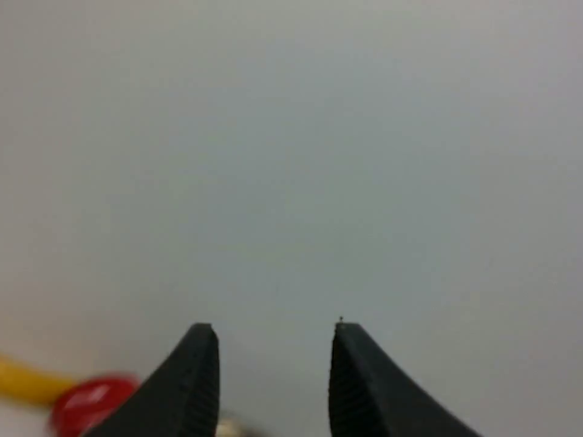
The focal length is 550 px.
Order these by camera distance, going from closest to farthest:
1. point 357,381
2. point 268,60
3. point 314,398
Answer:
point 357,381
point 268,60
point 314,398

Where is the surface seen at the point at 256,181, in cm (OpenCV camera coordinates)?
(-3.5, -3.8, 55.2)

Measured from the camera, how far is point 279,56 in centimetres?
52.5

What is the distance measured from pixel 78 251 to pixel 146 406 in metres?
0.489

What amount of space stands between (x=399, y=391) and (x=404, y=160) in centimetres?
51.3

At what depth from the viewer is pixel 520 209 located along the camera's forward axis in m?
0.628

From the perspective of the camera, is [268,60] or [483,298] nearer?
[268,60]

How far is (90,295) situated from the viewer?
550mm

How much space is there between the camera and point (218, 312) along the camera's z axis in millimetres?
587

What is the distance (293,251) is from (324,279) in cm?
5.1

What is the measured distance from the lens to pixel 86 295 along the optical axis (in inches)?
21.61

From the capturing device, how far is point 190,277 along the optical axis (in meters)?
0.567

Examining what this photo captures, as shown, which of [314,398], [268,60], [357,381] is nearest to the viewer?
[357,381]

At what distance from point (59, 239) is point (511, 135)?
475mm

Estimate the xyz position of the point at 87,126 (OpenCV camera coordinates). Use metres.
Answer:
(-0.187, -0.084, 0.498)

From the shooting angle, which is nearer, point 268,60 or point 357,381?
point 357,381

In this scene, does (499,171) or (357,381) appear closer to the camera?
(357,381)

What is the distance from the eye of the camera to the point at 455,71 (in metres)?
0.565

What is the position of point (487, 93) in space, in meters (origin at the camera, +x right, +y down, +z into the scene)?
(0.201, -0.128, 0.576)

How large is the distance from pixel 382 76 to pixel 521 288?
31.0 centimetres

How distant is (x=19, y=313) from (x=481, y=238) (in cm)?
50.0

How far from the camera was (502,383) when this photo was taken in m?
0.703

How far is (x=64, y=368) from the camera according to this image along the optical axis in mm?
572
